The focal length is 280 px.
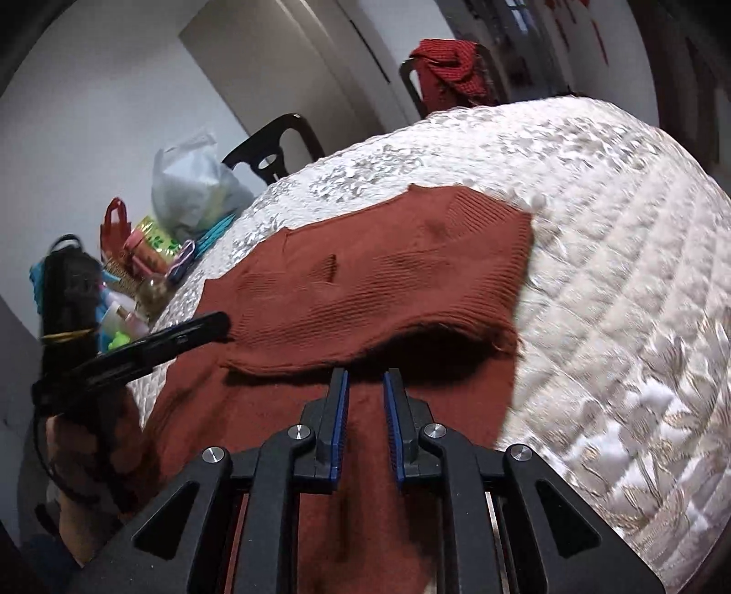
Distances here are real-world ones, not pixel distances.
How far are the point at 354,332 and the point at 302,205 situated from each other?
345mm

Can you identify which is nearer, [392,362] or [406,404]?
[406,404]

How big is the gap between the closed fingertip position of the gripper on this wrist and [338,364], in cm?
2.8

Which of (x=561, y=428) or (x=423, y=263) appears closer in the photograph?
(x=561, y=428)

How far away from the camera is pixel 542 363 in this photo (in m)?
0.113

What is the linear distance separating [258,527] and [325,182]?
0.507 m

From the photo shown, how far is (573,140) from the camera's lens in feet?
0.716

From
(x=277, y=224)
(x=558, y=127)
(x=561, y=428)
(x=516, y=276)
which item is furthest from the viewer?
(x=277, y=224)

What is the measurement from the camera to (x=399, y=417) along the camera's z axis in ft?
0.284

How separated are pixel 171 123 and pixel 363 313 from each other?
4.150 feet

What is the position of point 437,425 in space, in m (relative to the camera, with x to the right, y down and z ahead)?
(0.023, 0.037, 0.081)

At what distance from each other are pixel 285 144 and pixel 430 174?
0.752m

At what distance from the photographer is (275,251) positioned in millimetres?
332

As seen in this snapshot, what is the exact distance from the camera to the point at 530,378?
0.112 m

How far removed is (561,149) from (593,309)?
225 mm

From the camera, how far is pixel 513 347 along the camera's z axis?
11.9 centimetres

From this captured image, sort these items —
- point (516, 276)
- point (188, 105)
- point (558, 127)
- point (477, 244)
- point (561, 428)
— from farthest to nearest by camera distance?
point (188, 105) > point (558, 127) > point (477, 244) > point (516, 276) > point (561, 428)

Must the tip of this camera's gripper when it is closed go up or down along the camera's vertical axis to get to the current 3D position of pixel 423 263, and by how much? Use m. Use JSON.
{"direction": "up", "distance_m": 0.064}

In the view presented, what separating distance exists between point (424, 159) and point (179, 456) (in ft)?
1.421

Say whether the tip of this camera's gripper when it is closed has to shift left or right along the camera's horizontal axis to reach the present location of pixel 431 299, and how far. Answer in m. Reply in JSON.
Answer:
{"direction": "right", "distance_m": 0.034}

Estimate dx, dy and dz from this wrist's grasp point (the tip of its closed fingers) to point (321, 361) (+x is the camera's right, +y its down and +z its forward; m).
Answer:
(-0.025, -0.005, 0.029)

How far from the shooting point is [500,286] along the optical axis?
131 mm

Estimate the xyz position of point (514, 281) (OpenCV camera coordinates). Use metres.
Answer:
(0.081, -0.014, 0.135)

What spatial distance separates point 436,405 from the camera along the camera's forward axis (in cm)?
12.0

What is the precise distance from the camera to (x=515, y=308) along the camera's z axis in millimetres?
139

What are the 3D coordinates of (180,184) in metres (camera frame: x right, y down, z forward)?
(-0.590, -0.395, 0.706)
